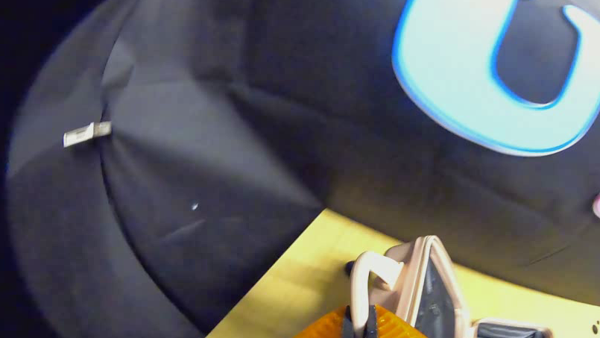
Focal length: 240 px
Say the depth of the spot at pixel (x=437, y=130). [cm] Around 26.1 cm.
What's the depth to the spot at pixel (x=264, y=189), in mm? Roughly 545 mm.
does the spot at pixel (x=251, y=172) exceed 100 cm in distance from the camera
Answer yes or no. no
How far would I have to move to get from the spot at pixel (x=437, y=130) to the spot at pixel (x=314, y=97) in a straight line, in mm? About 179 mm apart.
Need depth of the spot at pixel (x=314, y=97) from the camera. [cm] Roughly 33.9 cm from the viewpoint.
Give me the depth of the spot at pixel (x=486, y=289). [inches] Roughly 14.5 in from the viewpoint.
